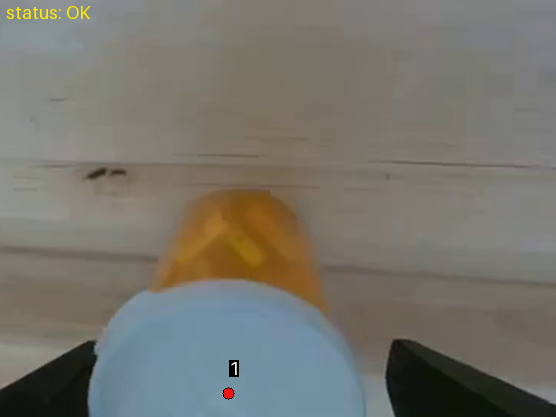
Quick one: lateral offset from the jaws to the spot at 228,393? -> 0.7 cm left.
